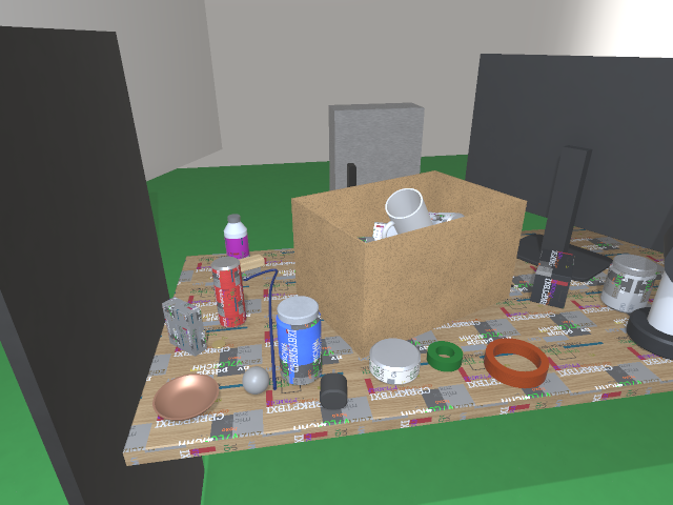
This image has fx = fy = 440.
The distance from the camera to the plug near 333,390 is 0.65m.
Between the plug near 333,390 and the surface at 420,476, the distance is 1.03m.
Between the surface at 631,249 and the block near 251,262, the distance is 0.99m.
Going straight from the monitor near 577,147 to the box near 552,278 covers 0.32m.
The camera sees the monitor near 577,147 at a depth of 1.00m.
The picture puts the box near 552,278 at a depth of 0.90m.
